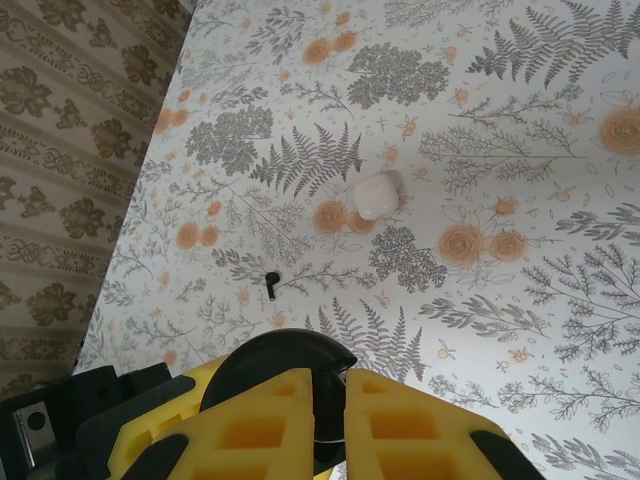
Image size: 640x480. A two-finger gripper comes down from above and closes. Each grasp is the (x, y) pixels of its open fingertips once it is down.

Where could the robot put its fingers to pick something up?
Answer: [[351, 210], [407, 187]]

